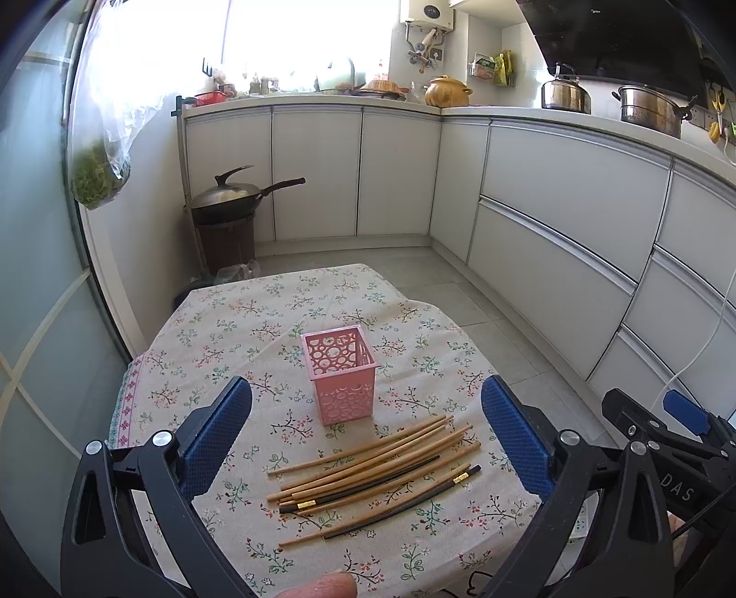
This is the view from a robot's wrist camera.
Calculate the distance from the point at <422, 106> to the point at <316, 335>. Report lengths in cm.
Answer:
Approx. 125.4 cm
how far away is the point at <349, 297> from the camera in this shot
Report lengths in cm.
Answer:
Approx. 58.2 cm
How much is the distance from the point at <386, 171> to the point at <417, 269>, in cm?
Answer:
Approx. 49.7 cm
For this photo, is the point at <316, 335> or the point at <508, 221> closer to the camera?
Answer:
The point at <316, 335>
